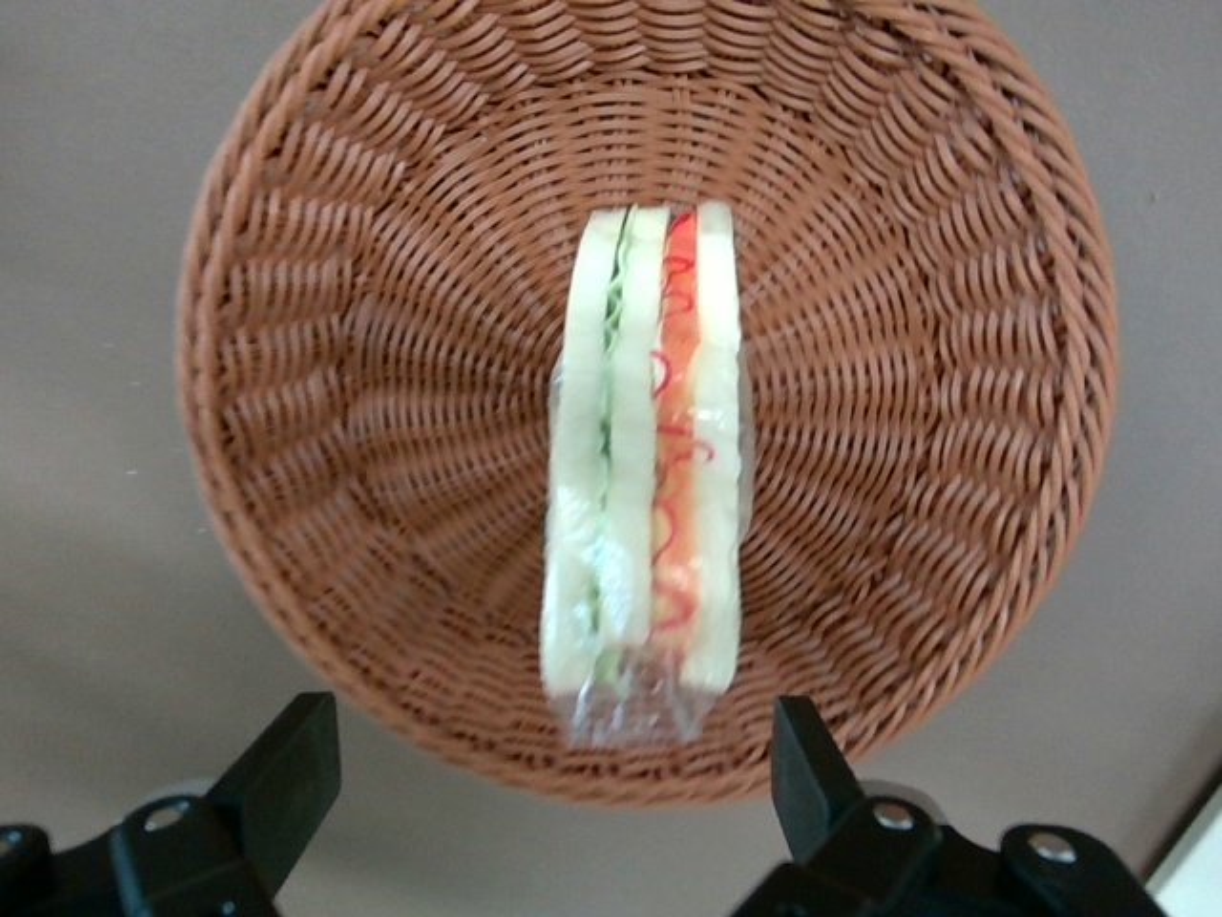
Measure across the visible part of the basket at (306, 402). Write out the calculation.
Physical size ≈ 28.9 cm
Edges: (182, 402), (1112, 402)
Size in the image = 1112 - 182 = 930 px
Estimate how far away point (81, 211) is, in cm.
27.5
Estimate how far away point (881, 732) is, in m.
0.26
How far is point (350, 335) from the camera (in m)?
0.27
